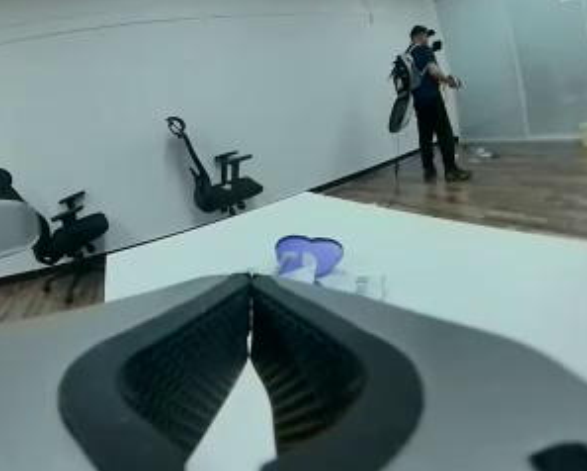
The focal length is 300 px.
Query: Find the depth of pixel (471,8).
Result: about 3.19 m
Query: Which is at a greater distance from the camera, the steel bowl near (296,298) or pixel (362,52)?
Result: not visible
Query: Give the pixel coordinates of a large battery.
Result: not visible
Query: What depth would a depth sensor at the camera report for pixel (176,82)?
Result: about 2.31 m
